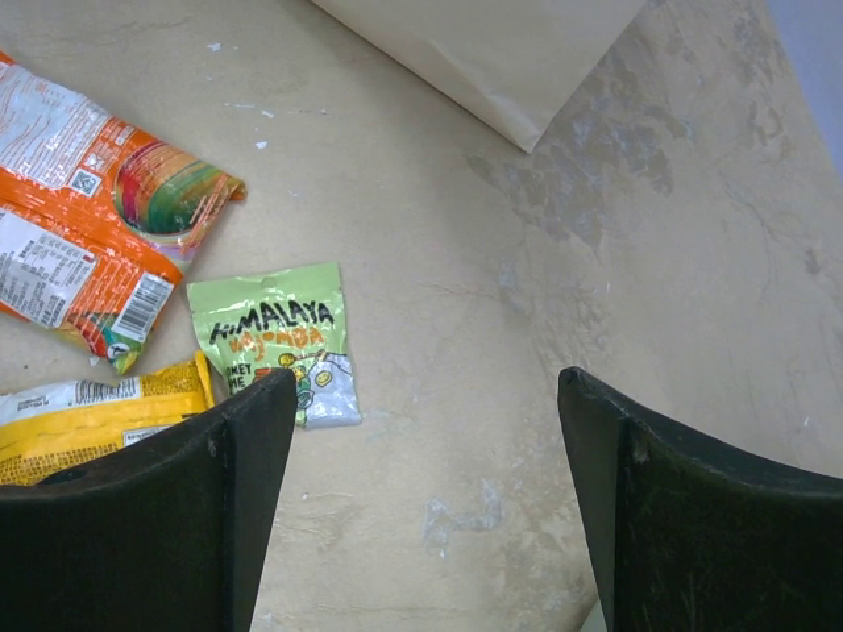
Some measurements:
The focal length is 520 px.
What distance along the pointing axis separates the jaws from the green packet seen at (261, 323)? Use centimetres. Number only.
11.3
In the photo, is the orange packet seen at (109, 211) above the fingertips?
yes
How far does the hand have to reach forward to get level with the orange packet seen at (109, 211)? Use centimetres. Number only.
13.5
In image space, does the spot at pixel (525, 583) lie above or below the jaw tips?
below
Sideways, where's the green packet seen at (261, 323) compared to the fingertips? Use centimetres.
10.0 to the left
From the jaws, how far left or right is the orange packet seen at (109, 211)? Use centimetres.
16.9 to the left
